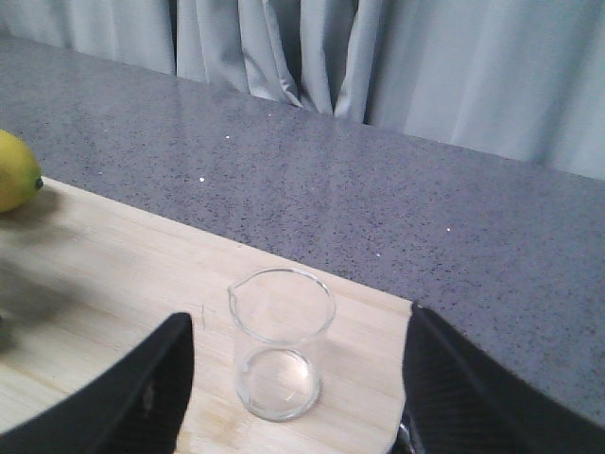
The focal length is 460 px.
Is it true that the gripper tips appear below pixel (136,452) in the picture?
no
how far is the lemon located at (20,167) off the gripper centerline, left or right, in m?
0.197 meters to the left
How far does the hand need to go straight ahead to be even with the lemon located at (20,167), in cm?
about 22.2 centimeters
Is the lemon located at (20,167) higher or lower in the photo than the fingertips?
higher
